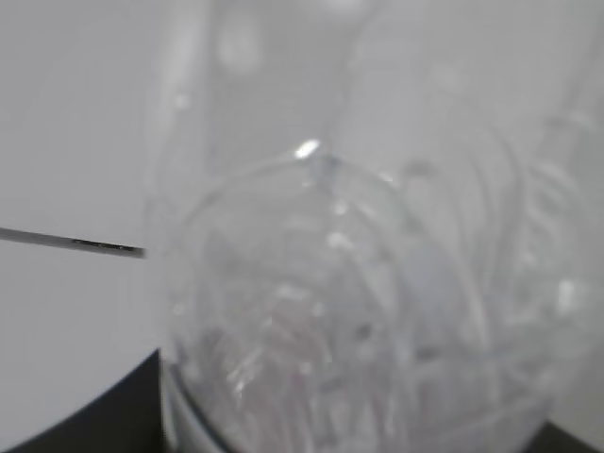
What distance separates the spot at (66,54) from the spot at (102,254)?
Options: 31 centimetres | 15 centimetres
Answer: 15 centimetres
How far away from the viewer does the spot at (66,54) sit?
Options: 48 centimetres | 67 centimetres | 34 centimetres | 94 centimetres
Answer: 34 centimetres
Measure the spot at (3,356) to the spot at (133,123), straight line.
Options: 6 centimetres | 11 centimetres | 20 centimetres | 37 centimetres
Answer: 20 centimetres
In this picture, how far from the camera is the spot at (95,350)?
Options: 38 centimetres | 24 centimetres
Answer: 38 centimetres
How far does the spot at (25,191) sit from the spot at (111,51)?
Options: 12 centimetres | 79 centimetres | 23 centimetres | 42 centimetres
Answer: 12 centimetres
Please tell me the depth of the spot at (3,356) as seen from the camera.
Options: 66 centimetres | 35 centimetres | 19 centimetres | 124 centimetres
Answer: 35 centimetres
